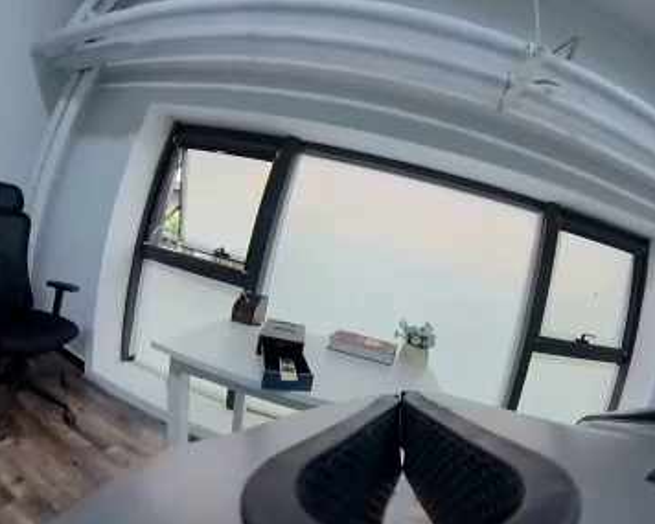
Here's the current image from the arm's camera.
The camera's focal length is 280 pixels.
**What's the range from the camera to the surface at [565, 201], in feet? Leave out the unit.**
4

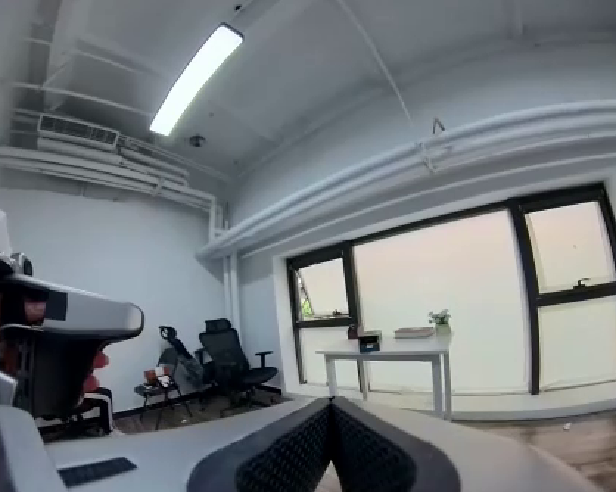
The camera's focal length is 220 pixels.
**What's the range from the camera to the surface at [245, 324], in feet? Leave out the unit.**
10

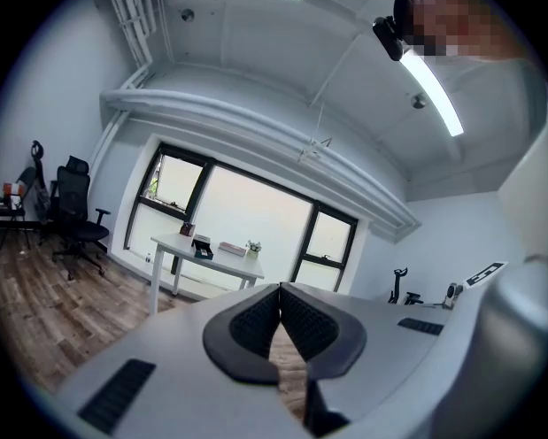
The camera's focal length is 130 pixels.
**What's the range from the camera to the surface at [324, 127], in feet? Leave out the unit.**
6

